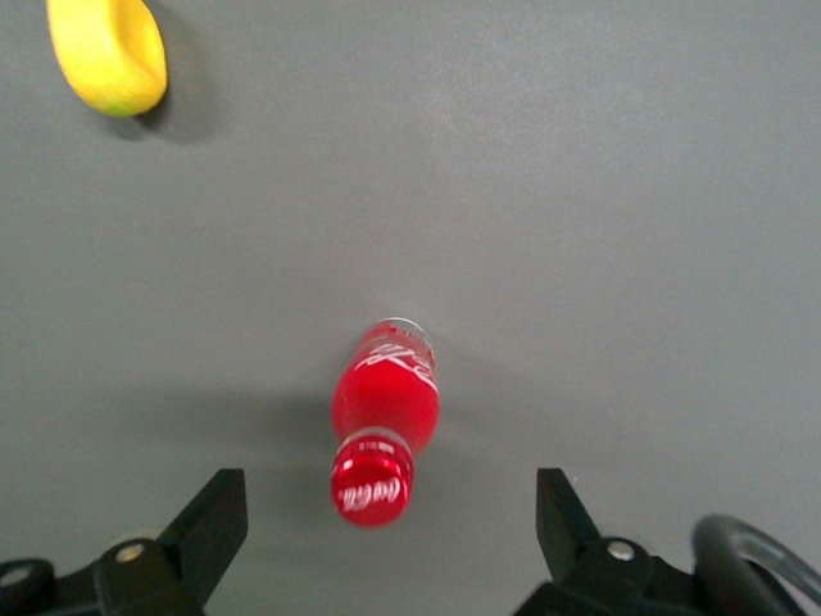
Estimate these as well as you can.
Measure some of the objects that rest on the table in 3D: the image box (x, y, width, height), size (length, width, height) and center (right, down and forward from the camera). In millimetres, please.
- red soda bottle: [331, 318, 108, 209]; [44, 37, 187]; [-11, 35, 243] mm

